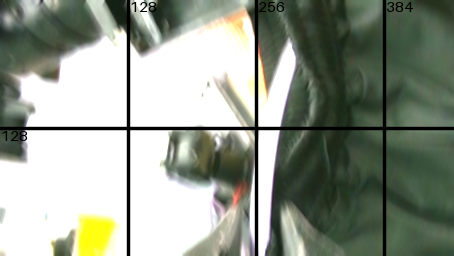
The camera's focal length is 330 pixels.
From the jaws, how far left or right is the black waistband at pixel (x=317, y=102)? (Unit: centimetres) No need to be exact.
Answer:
right by 3
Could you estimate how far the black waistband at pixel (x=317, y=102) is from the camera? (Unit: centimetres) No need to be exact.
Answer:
17
